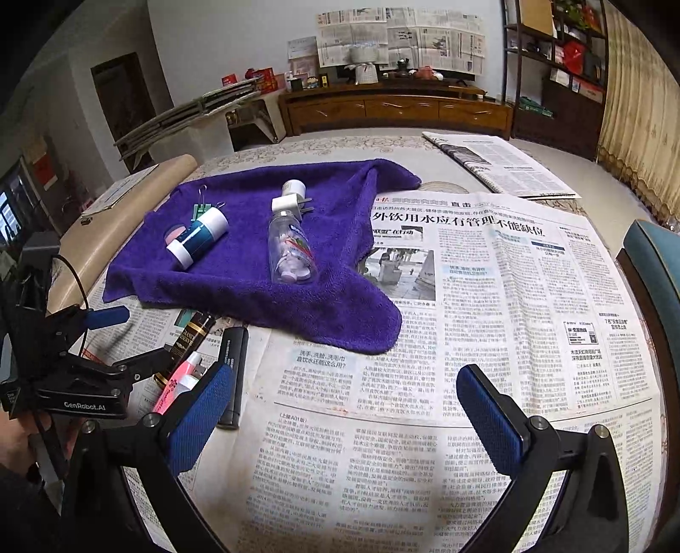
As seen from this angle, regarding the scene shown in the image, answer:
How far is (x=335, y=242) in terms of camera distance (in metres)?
0.250

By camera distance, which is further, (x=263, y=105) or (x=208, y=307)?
(x=263, y=105)

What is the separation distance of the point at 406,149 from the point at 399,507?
482mm

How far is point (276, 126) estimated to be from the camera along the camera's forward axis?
1.749 metres

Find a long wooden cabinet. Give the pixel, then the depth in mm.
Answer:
(395, 106), 1582 mm

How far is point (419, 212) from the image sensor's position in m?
0.276

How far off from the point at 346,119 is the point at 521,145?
1.408 meters

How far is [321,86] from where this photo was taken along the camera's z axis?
1566mm

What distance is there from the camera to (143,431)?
0.054 metres

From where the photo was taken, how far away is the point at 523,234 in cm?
23.6

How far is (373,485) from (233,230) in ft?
0.965

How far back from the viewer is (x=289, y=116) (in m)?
1.747

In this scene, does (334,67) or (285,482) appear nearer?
(285,482)

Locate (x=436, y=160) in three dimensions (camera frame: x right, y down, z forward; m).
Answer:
(0.148, -0.212, 0.370)

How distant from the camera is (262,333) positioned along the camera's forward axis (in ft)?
0.654

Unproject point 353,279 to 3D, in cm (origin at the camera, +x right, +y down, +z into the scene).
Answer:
(0.5, -0.8, 17.7)

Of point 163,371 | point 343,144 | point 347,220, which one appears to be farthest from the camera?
point 343,144

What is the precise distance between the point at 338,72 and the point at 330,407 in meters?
2.253

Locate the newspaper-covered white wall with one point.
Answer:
[238,38]
